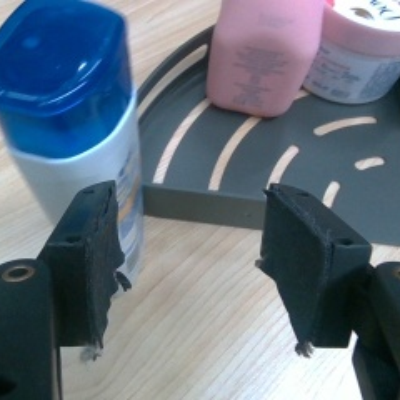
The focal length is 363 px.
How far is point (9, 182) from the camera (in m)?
0.263
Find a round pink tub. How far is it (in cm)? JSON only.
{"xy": [380, 42], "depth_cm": 24.6}
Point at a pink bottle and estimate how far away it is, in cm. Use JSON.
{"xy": [264, 54], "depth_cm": 23.5}
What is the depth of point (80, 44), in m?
0.090
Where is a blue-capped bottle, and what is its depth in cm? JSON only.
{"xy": [72, 125], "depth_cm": 9.0}
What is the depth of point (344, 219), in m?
0.250
